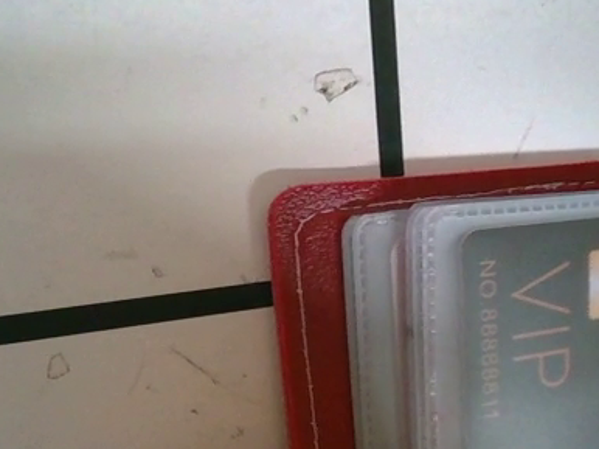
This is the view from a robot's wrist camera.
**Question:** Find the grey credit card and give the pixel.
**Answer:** 584,375

